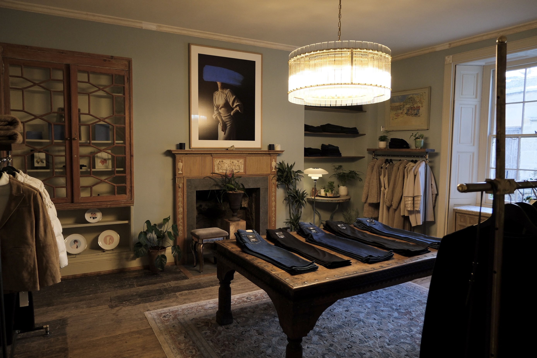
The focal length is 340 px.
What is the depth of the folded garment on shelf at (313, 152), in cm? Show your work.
Edge pixels: (304, 152), (321, 152)
Real size ≈ 28.1 cm
Size in pixels = 321 − 304 = 17 px
Distance = focal length × real size ÷ size in pixels = 340 × 28.1 ÷ 17 = 562.0 cm
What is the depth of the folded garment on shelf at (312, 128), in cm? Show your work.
Edge pixels: (304, 127), (322, 129)
Real size ≈ 29.6 cm
Size in pixels = √((322 − 304)² + (129 − 127)²) = 18 px
Distance = focal length × real size ÷ size in pixels = 340 × 29.6 ÷ 18 = 559.1 cm
